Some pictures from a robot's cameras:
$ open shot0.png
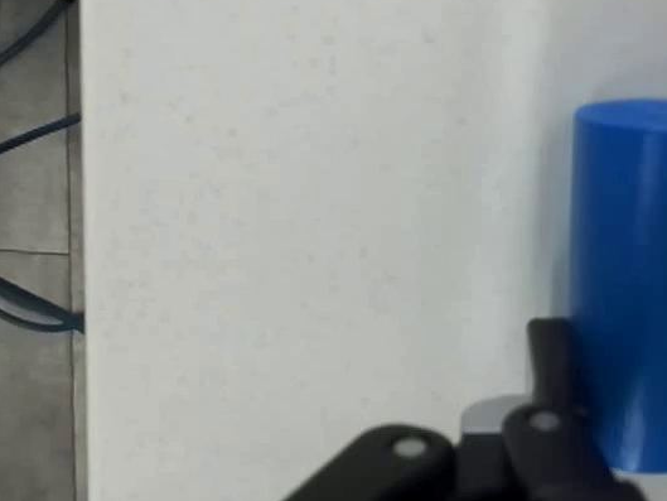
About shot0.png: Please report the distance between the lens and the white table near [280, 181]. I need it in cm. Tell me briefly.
Depth: 16.2cm.
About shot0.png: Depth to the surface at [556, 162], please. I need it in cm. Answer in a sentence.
It's roughly 16.1cm from the lens.
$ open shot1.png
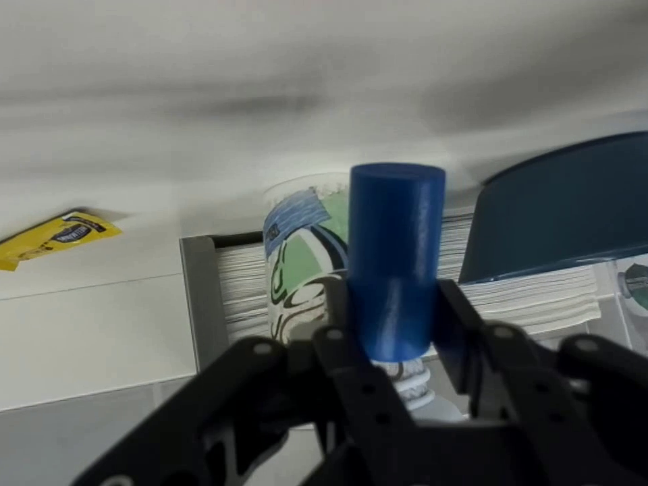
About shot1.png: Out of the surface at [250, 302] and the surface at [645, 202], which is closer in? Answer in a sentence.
The nearer one is the surface at [645, 202].
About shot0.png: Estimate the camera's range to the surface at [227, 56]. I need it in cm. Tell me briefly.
About 15.5cm from the camera.
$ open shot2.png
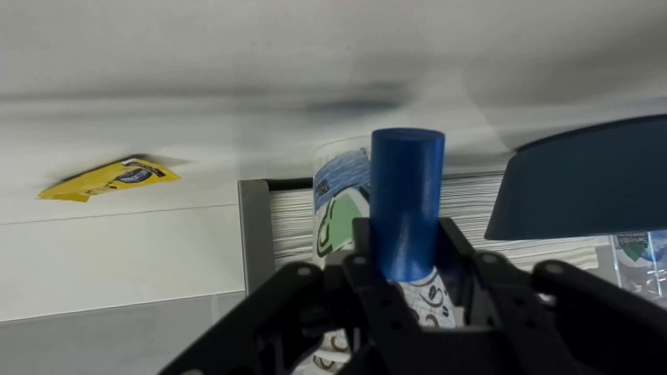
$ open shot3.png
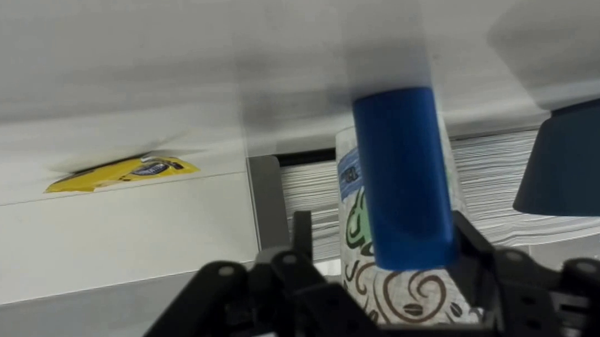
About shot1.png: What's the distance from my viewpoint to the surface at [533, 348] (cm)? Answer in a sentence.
I'd say 12.5cm.
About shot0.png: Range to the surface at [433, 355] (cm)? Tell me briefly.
Close to 17.4cm.
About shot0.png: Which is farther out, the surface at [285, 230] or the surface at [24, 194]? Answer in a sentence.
The farther one is the surface at [24, 194].
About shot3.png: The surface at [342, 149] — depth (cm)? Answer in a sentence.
That's 22.1cm.
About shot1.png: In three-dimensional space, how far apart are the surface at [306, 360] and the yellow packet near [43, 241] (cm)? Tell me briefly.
Estimated: 20.0cm.
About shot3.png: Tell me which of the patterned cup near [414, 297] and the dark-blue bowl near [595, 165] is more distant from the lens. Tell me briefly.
The dark-blue bowl, by depth.
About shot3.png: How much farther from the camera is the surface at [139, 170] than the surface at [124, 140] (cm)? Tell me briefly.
Close to 5.7cm.
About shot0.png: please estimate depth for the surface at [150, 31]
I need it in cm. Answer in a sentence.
The camera is 15.3cm from the surface at [150, 31].
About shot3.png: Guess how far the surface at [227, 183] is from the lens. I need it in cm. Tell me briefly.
Approximately 44.6cm.
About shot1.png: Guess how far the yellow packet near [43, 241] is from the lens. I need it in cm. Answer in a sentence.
I'd estimate 25.8cm.
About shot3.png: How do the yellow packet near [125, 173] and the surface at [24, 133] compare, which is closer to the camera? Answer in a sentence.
The surface at [24, 133] is the nearer one.
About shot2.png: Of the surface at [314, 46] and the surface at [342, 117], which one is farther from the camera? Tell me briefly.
Looks like the surface at [342, 117].
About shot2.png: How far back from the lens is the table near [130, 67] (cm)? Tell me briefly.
Depth: 10.6cm.
